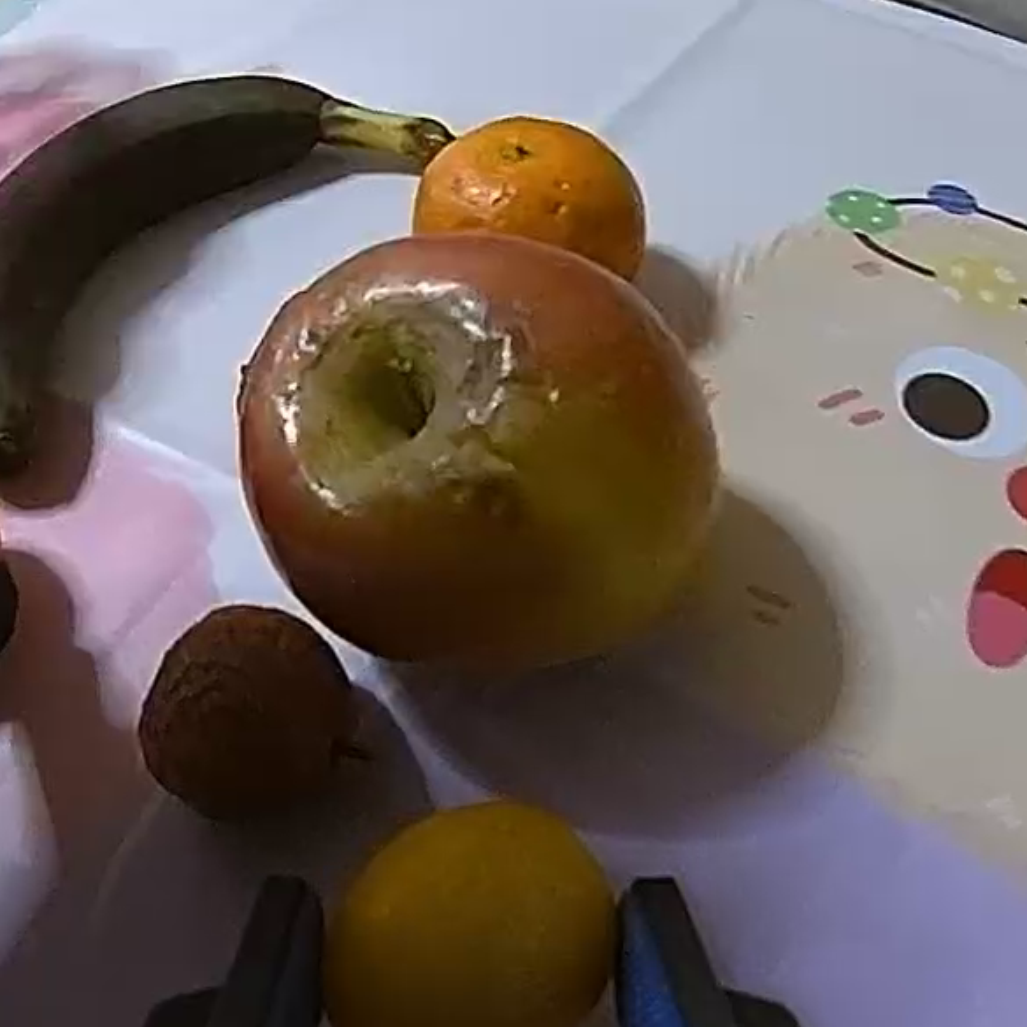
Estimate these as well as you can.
Operator: Which of the two, the red apple or the lychee, is physically smaller?
Robot: the lychee
Operator: For the red apple, the stationary target, which direction must the lychee be moved horizontally in the image?
Robot: right
Operator: Relative position in the image: is the small yellow-orange kumquat right or left of the lychee?
Robot: right
Operator: To head to the small yellow-orange kumquat, should the red apple move down or up in the image?
Robot: down
Operator: quick one: in the image, would the lychee go down or up to get to the red apple?
Robot: up
